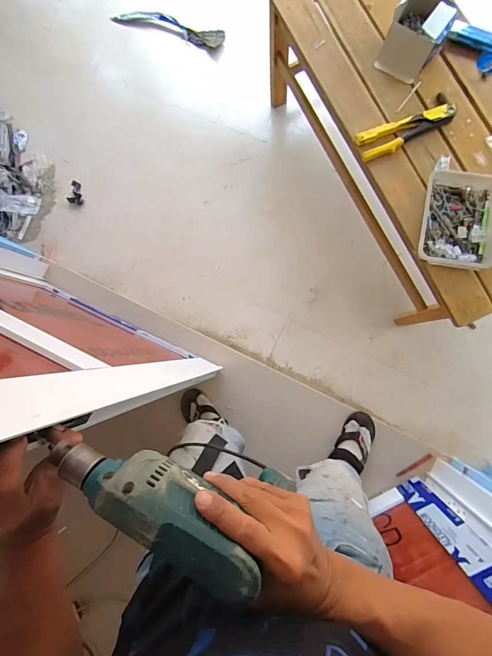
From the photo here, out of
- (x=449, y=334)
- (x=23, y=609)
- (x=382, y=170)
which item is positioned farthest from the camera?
(x=449, y=334)

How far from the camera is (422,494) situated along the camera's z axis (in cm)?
108.5

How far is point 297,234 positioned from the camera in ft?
4.416

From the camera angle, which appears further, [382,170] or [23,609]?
[382,170]

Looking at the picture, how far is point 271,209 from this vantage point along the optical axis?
1.366 meters

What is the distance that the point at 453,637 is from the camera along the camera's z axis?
0.290m

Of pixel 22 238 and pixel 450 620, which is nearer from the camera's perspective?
pixel 450 620

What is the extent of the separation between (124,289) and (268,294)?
0.584m

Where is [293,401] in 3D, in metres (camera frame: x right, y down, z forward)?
(0.177, 0.272, 1.285)

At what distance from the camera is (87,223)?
144.5cm

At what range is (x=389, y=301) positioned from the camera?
126.0 cm

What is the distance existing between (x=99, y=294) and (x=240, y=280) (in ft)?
1.885

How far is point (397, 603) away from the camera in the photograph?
1.015 ft

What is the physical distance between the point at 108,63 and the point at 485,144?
154.4 cm

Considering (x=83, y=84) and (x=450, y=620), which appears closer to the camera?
(x=450, y=620)

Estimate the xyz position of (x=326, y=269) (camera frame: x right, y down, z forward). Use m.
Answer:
(0.308, -0.223, 1.320)

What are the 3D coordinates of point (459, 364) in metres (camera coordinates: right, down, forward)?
(0.734, 0.126, 1.194)

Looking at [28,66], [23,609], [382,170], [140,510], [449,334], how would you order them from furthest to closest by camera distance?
[28,66], [449,334], [382,170], [23,609], [140,510]

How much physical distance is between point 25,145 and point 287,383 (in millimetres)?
1518

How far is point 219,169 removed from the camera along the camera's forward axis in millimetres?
1393

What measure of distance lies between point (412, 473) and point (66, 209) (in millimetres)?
1688

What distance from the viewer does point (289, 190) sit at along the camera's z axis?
4.563 feet

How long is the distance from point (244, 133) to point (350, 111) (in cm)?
60.2
